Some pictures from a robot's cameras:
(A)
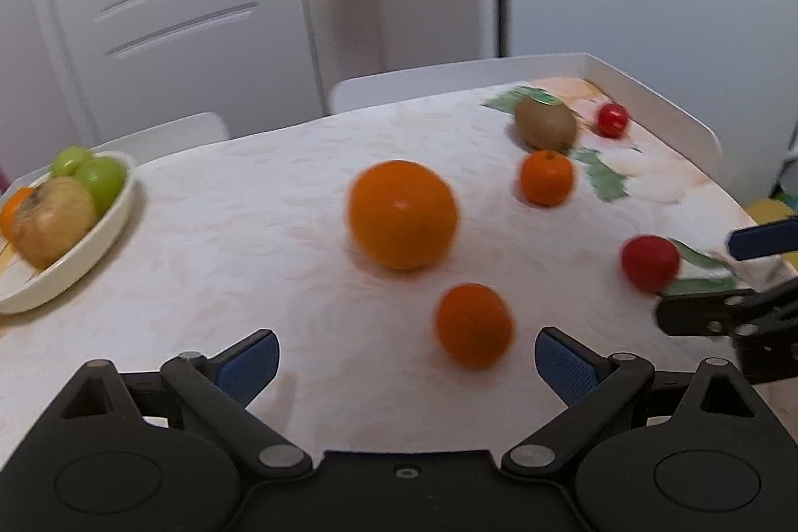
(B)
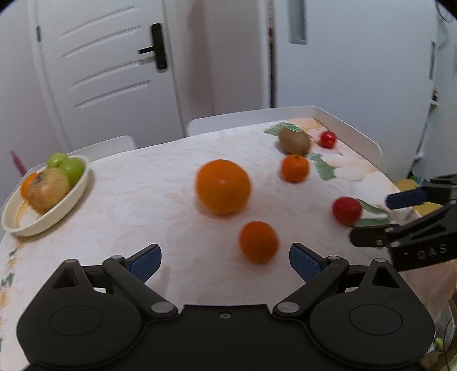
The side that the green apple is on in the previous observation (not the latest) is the left.
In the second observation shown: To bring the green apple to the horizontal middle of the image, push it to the right.
